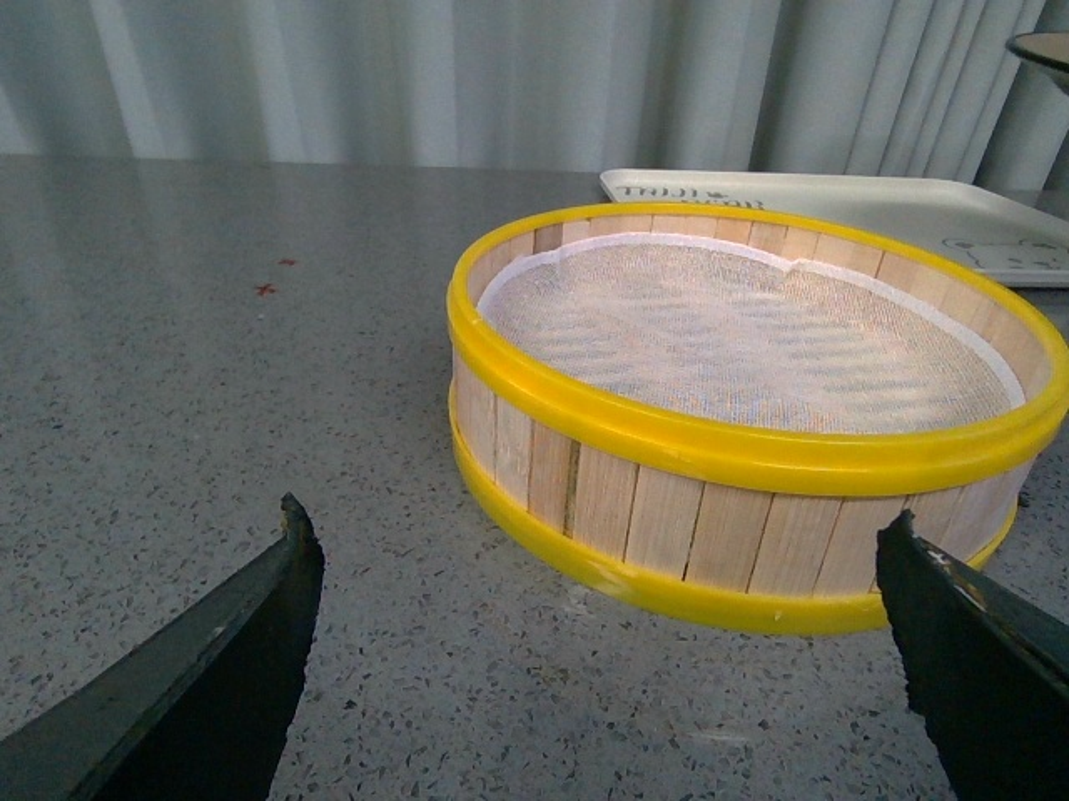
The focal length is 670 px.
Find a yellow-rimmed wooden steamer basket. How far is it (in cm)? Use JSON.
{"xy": [695, 518], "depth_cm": 18.0}
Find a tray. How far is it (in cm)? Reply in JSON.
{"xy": [993, 234], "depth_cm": 57.7}
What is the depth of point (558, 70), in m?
0.668
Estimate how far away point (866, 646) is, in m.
0.195
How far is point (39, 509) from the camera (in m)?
0.227
